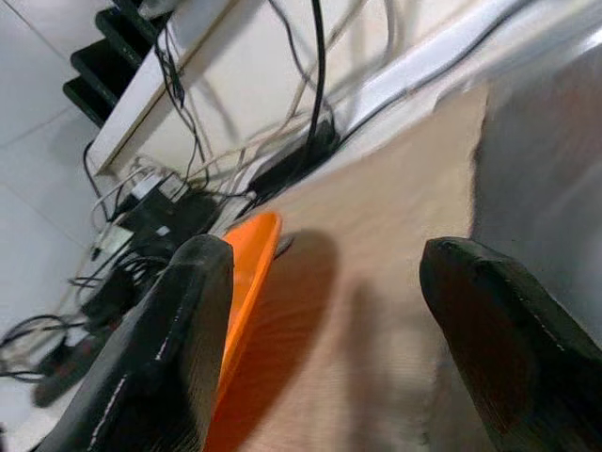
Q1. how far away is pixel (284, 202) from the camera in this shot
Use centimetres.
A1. Around 41.6 centimetres.

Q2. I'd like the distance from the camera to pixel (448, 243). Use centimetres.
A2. I'd say 9.2 centimetres.

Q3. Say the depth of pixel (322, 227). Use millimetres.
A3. 301 millimetres from the camera.

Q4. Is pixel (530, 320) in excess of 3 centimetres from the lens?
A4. Yes

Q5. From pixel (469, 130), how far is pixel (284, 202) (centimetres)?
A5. My estimate is 22.4 centimetres.

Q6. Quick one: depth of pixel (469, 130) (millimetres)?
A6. Somewhere near 234 millimetres.

